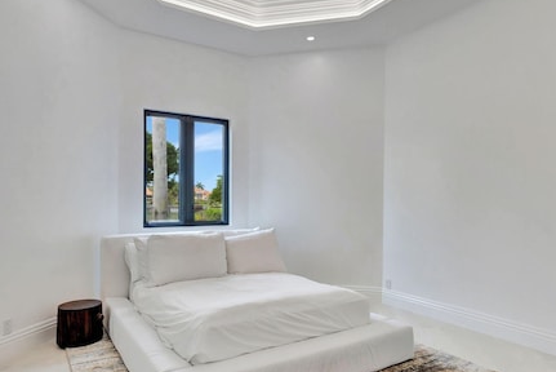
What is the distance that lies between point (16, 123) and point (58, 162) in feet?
1.55

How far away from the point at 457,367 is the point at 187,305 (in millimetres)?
1944

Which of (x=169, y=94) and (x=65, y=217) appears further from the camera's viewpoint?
(x=169, y=94)

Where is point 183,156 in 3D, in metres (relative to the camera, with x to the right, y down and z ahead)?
(-1.11, -0.34, 4.65)

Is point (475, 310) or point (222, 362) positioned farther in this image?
point (475, 310)

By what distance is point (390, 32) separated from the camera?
14.0 feet

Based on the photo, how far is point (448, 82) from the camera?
12.7 ft

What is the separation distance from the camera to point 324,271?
15.6 feet

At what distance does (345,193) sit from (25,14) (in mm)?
3504

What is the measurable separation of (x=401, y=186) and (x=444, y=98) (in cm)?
101

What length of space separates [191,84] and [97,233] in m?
1.98

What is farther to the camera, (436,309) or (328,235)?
(328,235)

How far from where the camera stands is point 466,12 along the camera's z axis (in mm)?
3724

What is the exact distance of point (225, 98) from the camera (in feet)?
16.0

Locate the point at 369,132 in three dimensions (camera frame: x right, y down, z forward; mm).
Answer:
(1077, -625, 4625)

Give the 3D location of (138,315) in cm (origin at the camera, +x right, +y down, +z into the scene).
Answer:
(-108, 101, 303)

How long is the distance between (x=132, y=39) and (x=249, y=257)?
2648 mm

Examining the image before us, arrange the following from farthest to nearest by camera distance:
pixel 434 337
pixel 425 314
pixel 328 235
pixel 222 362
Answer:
pixel 328 235 > pixel 425 314 > pixel 434 337 > pixel 222 362

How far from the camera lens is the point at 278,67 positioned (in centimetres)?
496

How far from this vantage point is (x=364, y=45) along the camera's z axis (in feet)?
15.2

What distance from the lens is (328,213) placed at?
4.75m

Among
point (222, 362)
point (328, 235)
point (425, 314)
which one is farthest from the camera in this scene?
point (328, 235)

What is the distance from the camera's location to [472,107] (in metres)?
3.66
